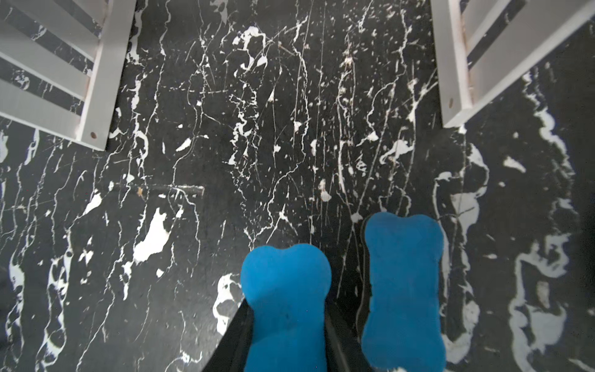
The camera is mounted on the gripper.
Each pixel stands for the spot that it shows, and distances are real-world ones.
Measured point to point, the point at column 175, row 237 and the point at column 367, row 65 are 18.7 cm apart.
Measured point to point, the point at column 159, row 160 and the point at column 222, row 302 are 12.2 cm apart.
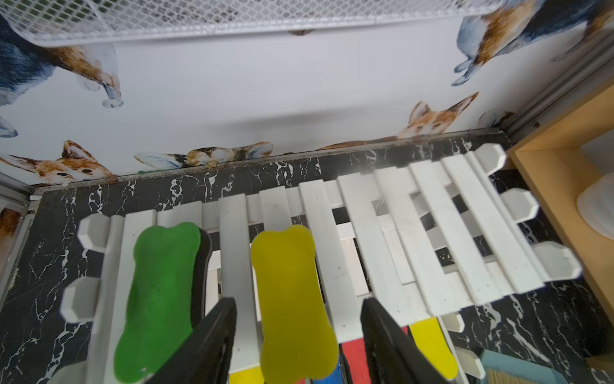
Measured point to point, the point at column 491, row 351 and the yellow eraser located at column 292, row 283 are 45.5 cm apart.
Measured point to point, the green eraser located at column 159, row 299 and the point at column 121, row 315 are 3.8 cm apart.
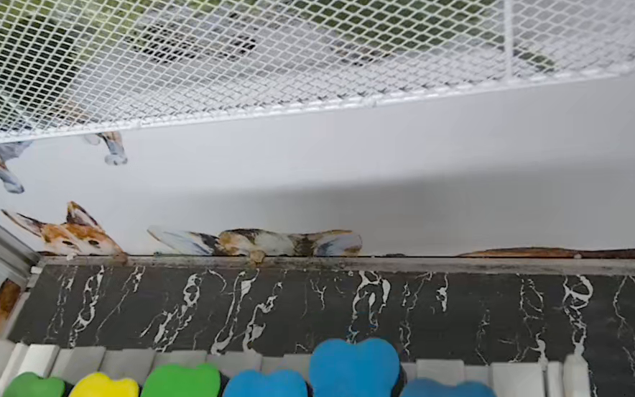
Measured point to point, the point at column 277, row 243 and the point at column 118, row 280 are 24.2 cm apart.
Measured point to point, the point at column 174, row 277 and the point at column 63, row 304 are 17.8 cm apart.
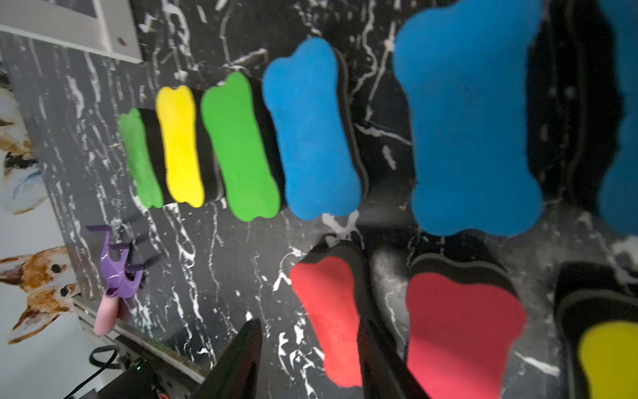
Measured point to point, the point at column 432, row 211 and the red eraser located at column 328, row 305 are 6.7 cm apart.
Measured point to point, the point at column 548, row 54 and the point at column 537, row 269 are 7.2 cm apart.
